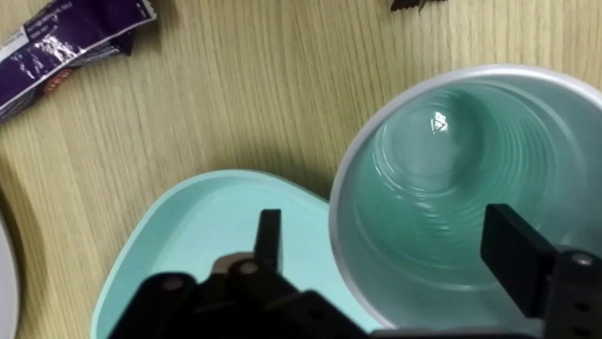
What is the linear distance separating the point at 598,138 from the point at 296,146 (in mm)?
145

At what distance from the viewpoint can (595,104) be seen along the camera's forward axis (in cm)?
14.0

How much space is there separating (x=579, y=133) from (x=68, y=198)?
0.27 metres

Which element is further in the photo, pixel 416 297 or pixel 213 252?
pixel 213 252

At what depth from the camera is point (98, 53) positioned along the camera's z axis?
0.24m

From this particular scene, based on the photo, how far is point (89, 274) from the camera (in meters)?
0.29

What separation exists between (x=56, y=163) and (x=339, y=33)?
184 mm

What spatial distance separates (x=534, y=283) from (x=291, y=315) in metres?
0.08

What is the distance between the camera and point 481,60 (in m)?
0.23

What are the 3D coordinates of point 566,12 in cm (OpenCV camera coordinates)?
(12.8, -7.6, 22.5)

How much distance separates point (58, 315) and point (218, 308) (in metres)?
0.25

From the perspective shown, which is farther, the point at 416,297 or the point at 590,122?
the point at 416,297

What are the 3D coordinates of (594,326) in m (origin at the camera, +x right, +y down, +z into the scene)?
(0.058, 0.031, 0.090)

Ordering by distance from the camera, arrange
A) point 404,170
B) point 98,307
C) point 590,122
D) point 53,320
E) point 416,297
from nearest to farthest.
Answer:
point 590,122, point 416,297, point 404,170, point 98,307, point 53,320

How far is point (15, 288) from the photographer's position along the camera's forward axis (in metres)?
0.29

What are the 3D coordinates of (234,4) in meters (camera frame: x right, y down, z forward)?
(-0.035, -0.086, 0.243)

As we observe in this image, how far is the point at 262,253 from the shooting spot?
0.13 m

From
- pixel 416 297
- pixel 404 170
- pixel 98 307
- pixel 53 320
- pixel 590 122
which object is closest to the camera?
pixel 590 122

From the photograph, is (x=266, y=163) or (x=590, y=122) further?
(x=266, y=163)

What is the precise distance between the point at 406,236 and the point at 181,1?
169 millimetres

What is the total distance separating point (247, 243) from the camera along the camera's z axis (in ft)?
0.90

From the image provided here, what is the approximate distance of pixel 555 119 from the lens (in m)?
0.17

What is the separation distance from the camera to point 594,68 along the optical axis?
23.0 cm
